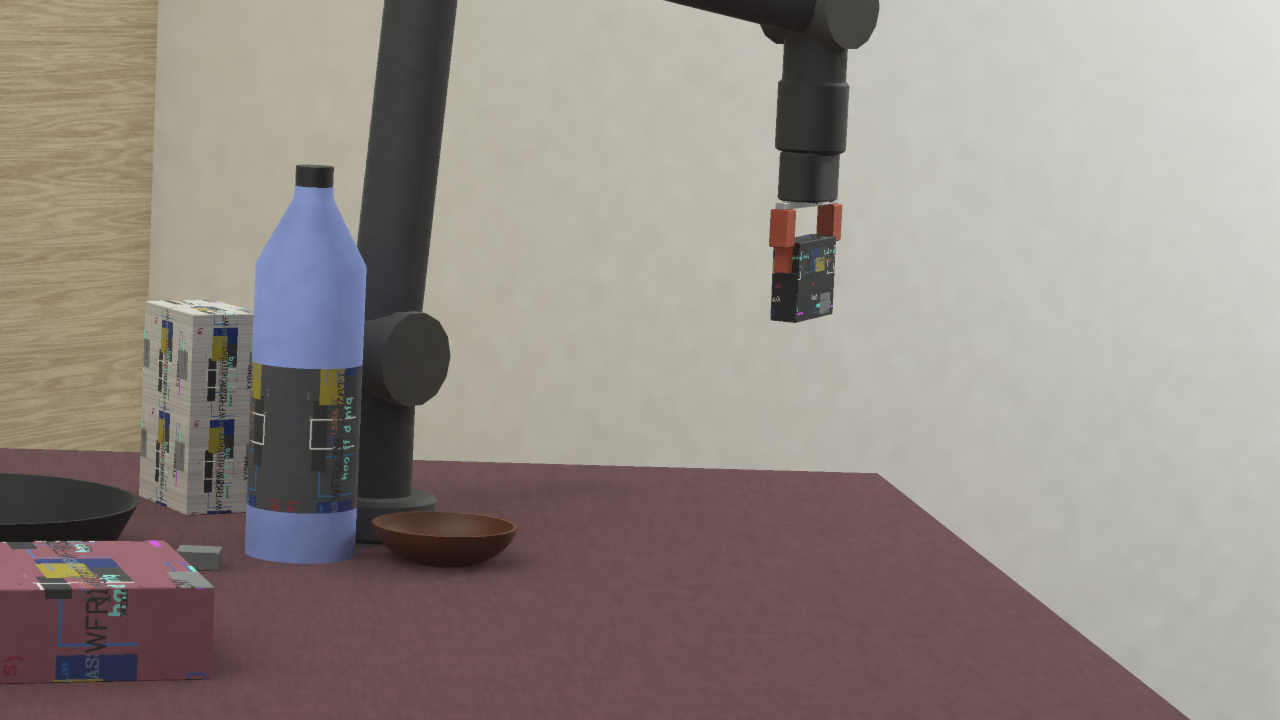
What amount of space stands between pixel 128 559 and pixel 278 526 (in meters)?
0.36

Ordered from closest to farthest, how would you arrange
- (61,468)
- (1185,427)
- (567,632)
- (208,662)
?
1. (208,662)
2. (567,632)
3. (61,468)
4. (1185,427)

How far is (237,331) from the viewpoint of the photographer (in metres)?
2.93

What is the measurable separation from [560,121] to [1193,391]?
1221mm

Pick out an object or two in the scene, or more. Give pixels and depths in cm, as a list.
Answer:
- box (805,281): 323.3 cm

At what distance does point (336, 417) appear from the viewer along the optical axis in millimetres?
2738

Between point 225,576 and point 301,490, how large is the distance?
0.10 m

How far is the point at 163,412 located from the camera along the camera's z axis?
9.732ft

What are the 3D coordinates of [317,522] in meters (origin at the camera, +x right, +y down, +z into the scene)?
(-0.254, 0.128, 2.742)

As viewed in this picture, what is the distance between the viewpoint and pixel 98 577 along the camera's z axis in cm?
231.7

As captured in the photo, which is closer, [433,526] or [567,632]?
[567,632]

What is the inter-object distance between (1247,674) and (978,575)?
2298mm

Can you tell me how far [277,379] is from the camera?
2729mm

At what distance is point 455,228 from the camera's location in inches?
230.66

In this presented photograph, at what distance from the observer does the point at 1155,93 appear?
506.4 cm

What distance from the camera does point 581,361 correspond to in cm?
572.0

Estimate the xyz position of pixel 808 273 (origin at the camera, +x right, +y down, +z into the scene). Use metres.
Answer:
(0.157, -0.081, 3.238)

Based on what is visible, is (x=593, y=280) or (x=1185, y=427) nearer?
(x=1185, y=427)
